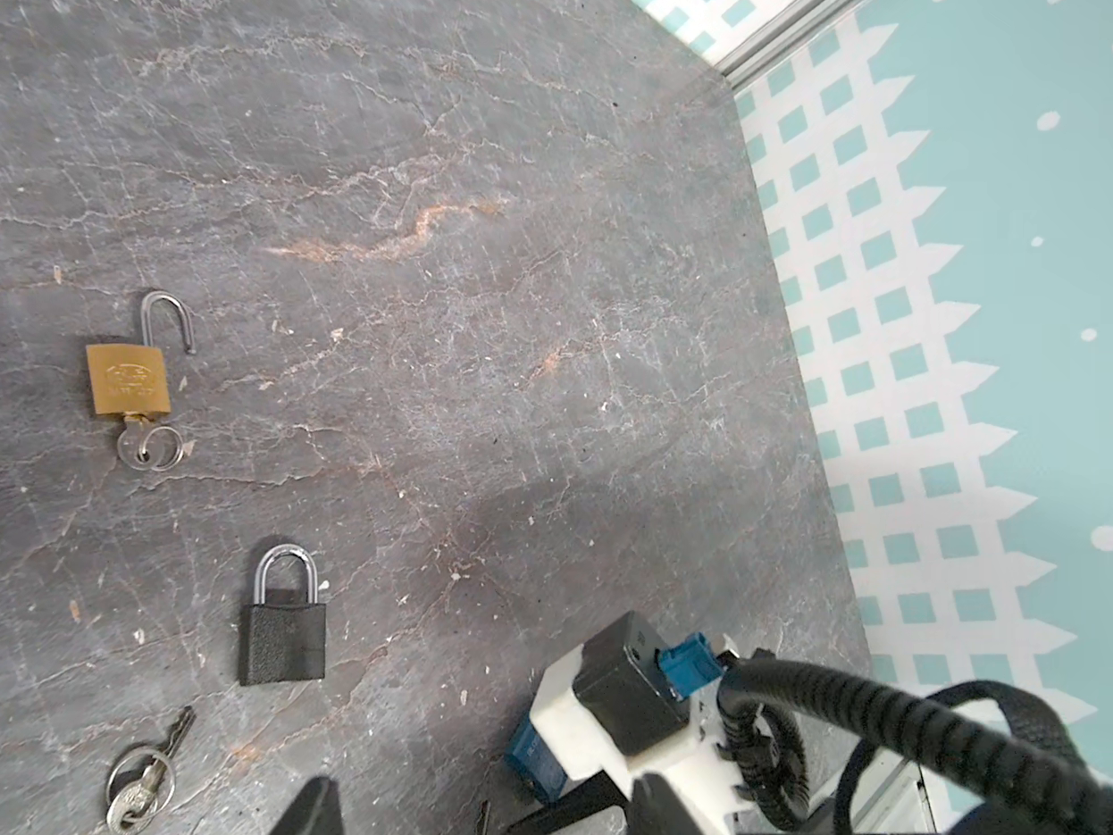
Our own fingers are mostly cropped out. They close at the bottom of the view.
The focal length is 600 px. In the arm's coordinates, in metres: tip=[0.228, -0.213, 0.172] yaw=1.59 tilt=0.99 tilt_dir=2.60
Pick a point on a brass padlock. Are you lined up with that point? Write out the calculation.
Brass padlock: at (127, 367)
Spot straight below the gripper: (182, 744)
Error right in the picture ≈ -0.039 m
Error up in the picture ≈ 0.122 m
Picture right, in the arm's axes = (cos(yaw), sin(yaw)) = (cos(1.59), sin(1.59)) = (-0.019, 1.000)
Picture up, in the arm's axes = (-sin(yaw), cos(yaw)) = (-1.000, -0.019)
Move = error right · picture right + error up · picture up = -0.039 · (-0.019, 1.000) + 0.122 · (-1.000, -0.019) = (-0.121, -0.041) m
Target = tip + move = (0.228, -0.213) + (-0.121, -0.041) = (0.107, -0.254) m
Length of the move = √((-0.121)² + (-0.041)²) = 0.128 m
Lined up (within 0.02 m)? 0.128 ≥ 0.02, so no
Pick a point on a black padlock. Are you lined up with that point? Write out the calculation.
Black padlock: at (282, 628)
Spot straight below the gripper: (182, 744)
Error right in the picture ≈ 0.029 m
Error up in the picture ≈ 0.038 m
Picture right, in the arm's axes = (cos(yaw), sin(yaw)) = (cos(1.59), sin(1.59)) = (-0.019, 1.000)
Picture up, in the arm's axes = (-sin(yaw), cos(yaw)) = (-1.000, -0.019)
Move = error right · picture right + error up · picture up = 0.029 · (-0.019, 1.000) + 0.038 · (-1.000, -0.019) = (-0.039, 0.028) m
Target = tip + move = (0.228, -0.213) + (-0.039, 0.028) = (0.189, -0.185) m
Length of the move = √((-0.039)² + 0.028²) = 0.048 m
Lined up (within 0.02 m)? 0.048 ≥ 0.02, so no
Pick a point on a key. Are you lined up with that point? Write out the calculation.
Key: at (133, 806)
Spot straight below the gripper: (182, 744)
Error right in the picture ≈ -0.013 m
Error up in the picture ≈ -0.017 m
Picture right, in the arm's axes = (cos(yaw), sin(yaw)) = (cos(1.59), sin(1.59)) = (-0.019, 1.000)
Picture up, in the arm's axes = (-sin(yaw), cos(yaw)) = (-1.000, -0.019)
Move = error right · picture right + error up · picture up = -0.013 · (-0.019, 1.000) + (-0.017) · (-1.000, -0.019) = (0.017, -0.013) m
Target = tip + move = (0.228, -0.213) + (0.017, -0.013) = (0.245, -0.226) m
Length of the move = √(0.017² + (-0.013)²) = 0.021 m
Lined up (within 0.02 m)? 0.021 ≥ 0.02, so no
